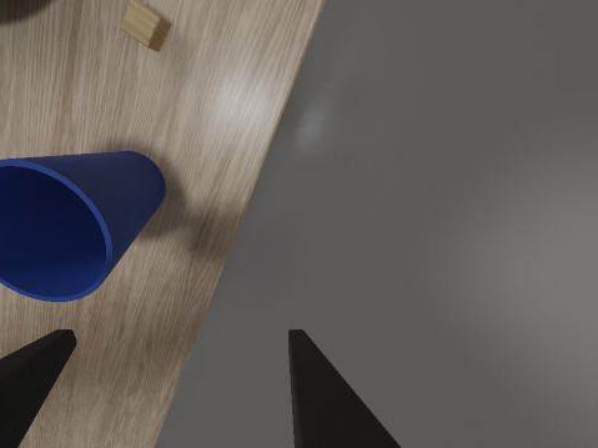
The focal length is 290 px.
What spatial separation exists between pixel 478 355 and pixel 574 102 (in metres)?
0.914

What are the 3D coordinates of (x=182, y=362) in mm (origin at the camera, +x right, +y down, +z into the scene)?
(-123, 144, 290)

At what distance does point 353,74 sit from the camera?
31.66 inches

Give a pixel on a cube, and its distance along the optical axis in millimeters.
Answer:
(145, 25), 160 millimeters

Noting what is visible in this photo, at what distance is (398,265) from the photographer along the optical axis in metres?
1.050

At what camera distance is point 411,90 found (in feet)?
2.733

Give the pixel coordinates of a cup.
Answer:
(53, 221)

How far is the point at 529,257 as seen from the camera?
106.9cm

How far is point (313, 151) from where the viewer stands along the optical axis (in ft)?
2.876

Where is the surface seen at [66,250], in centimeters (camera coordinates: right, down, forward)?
(-14.6, 1.6, 16.4)

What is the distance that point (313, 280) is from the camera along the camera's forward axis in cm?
105.4

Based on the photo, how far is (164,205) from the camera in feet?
0.732

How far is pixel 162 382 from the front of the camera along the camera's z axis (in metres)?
0.299

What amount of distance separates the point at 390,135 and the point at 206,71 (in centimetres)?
77.4

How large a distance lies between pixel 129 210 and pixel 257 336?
109.4cm
